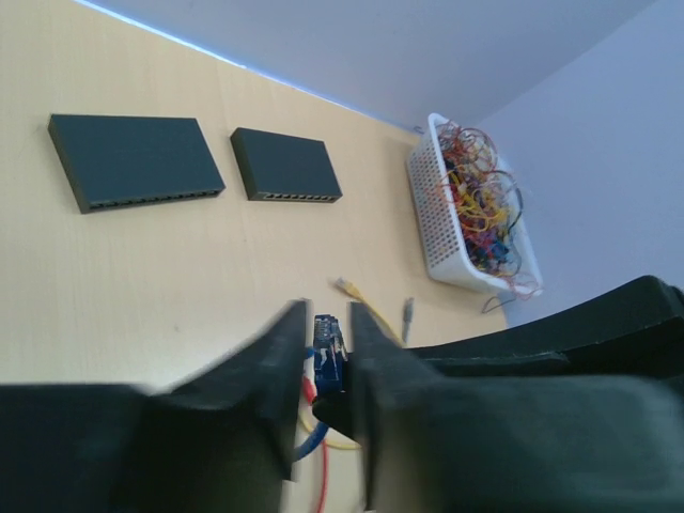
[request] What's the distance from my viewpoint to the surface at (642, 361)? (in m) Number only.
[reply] 0.138
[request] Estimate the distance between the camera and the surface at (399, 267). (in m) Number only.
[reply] 0.714
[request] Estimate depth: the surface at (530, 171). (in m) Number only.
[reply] 0.887
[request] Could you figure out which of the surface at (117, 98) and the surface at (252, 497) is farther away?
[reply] surface at (117, 98)
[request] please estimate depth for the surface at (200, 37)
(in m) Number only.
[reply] 0.596
